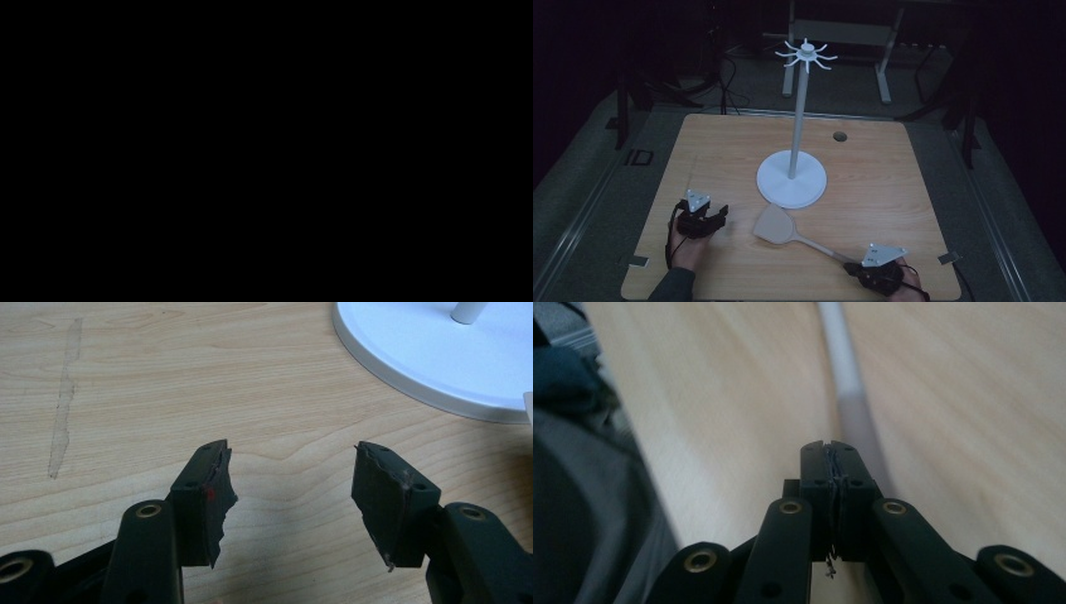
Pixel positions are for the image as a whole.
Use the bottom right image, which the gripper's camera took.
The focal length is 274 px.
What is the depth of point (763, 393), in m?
0.156
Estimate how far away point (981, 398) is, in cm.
14.8
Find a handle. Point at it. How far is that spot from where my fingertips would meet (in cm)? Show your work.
Where the fingertips would meet: at (820, 468), depth ≈ 11.2 cm
Handle: at (841, 359), depth ≈ 16.4 cm
Ahead = object depth − fingertip depth = 16.4 − 11.2 = 5.2 cm
Right of the fingertips ≈ 1.7 cm
Down from the fingertips ≈ -6.3 cm
Distance = √(ahead² + right² + down²) = √(5.2² + 1.7² + (-6.3)²) = 8.3 cm
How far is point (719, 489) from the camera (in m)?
0.131
